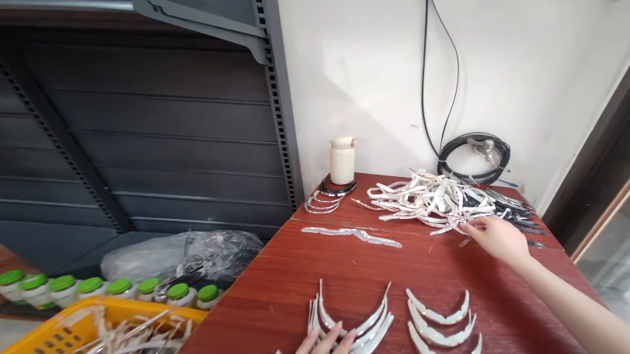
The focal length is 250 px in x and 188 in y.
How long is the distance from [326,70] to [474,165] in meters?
0.55

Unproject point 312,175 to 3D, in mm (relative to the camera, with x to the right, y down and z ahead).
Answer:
(-4, -11, 858)

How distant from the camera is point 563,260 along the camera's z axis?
0.39 metres

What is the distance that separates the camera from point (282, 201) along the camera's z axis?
893 millimetres

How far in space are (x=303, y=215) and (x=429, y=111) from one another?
0.48 m

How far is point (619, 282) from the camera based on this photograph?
2.393 ft

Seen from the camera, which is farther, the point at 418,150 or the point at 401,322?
the point at 418,150

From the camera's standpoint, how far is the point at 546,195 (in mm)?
563

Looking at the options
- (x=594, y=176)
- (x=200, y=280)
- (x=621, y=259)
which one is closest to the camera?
(x=594, y=176)

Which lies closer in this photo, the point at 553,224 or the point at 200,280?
the point at 553,224

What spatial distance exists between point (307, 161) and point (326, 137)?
133mm

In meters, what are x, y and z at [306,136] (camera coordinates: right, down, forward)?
(-0.024, -0.161, 0.757)

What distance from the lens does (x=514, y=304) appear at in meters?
0.34

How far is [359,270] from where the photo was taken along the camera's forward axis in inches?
17.64

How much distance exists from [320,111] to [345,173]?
24.4 cm

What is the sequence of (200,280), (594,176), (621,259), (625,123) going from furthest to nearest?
(200,280)
(621,259)
(594,176)
(625,123)

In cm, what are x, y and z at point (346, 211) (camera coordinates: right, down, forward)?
(7.8, 11.0, 60.7)

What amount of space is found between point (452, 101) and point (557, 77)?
27.6 centimetres

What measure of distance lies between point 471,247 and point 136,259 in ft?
3.33

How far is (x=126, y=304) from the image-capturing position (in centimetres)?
75.8

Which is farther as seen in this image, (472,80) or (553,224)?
(553,224)

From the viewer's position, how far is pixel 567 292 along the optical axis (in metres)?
0.27

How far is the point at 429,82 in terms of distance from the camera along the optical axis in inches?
21.13
